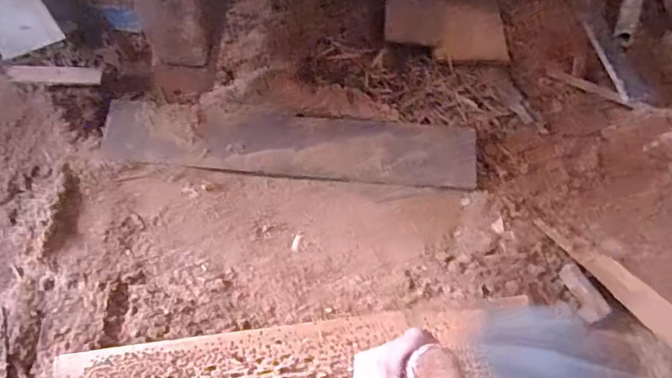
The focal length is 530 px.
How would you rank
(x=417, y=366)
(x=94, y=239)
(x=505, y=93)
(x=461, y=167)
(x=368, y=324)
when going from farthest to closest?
(x=505, y=93) → (x=461, y=167) → (x=94, y=239) → (x=368, y=324) → (x=417, y=366)

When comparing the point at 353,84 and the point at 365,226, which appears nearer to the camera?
the point at 365,226

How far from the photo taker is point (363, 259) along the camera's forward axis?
2.196 feet

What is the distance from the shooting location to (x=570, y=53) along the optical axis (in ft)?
2.743

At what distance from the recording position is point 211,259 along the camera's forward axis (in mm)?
650

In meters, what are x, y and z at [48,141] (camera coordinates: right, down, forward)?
(-0.373, -0.061, 0.673)

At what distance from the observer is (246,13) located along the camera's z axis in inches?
30.84

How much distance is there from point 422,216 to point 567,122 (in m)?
0.283

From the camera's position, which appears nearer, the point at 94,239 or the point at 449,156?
the point at 94,239

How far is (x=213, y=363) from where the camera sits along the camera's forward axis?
1.768 ft

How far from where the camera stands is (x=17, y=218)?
0.638 meters

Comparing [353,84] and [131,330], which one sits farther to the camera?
[353,84]

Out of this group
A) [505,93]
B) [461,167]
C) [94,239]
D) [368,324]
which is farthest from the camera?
[505,93]

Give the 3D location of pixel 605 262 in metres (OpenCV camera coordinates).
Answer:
(0.348, 0.095, 0.712)

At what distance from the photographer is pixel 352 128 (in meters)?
0.709

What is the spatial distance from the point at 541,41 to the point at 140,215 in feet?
2.125

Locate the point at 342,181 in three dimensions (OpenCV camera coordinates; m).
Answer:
(0.008, -0.010, 0.691)

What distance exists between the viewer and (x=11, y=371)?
0.563 metres

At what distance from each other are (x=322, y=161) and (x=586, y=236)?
361 mm

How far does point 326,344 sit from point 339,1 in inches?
19.63

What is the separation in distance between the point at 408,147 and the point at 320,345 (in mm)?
290

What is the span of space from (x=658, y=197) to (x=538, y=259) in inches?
8.34

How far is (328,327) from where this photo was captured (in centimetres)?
56.4
